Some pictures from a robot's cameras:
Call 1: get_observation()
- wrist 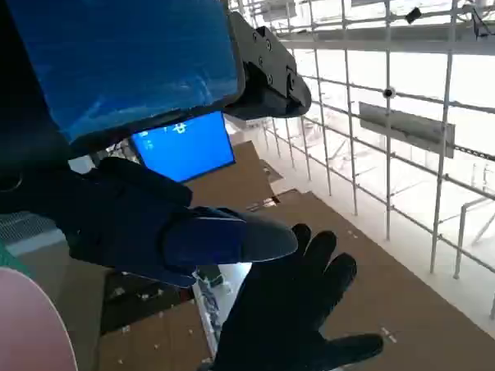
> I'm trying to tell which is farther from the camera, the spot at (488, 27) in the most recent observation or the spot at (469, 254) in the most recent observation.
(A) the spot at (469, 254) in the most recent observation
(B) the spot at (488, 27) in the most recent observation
(A)
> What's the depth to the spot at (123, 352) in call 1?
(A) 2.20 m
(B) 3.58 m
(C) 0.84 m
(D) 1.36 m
(A)
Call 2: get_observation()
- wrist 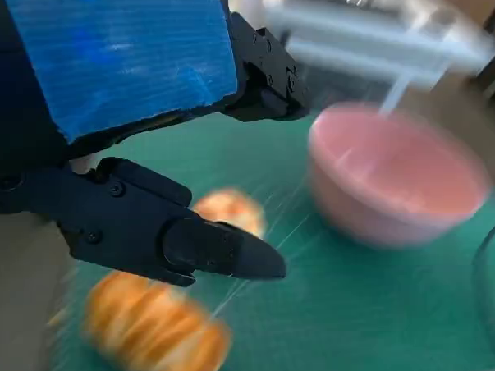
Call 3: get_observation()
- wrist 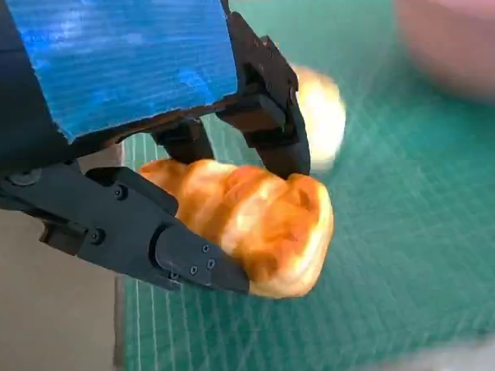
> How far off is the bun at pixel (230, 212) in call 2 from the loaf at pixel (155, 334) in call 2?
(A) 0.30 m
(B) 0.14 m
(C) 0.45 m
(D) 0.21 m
(B)
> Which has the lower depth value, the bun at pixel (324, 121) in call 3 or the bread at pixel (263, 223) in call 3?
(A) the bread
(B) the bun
(A)
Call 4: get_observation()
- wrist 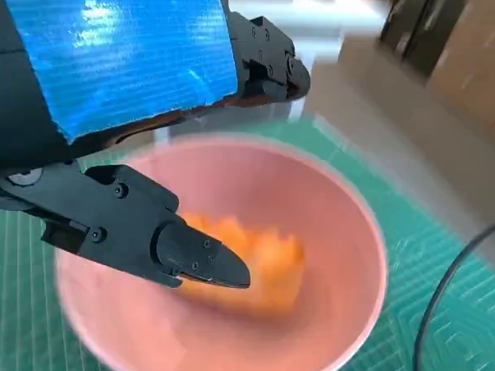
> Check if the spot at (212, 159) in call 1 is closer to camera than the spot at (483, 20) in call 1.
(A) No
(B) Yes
(B)
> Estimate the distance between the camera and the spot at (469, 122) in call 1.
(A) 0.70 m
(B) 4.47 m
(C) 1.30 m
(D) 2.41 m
(D)
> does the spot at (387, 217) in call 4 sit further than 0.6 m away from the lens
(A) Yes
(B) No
(B)
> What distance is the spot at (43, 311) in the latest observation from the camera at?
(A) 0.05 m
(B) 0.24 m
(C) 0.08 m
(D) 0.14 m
(B)
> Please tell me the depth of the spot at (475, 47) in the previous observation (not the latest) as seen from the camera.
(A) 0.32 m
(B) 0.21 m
(B)
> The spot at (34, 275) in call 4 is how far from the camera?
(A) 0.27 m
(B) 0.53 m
(A)
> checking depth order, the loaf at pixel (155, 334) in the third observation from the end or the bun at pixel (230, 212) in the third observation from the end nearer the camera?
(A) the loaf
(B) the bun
(A)
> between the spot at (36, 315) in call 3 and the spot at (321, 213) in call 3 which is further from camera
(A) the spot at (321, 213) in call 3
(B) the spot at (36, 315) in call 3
(B)
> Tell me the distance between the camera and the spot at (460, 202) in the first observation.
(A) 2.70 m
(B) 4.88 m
(A)
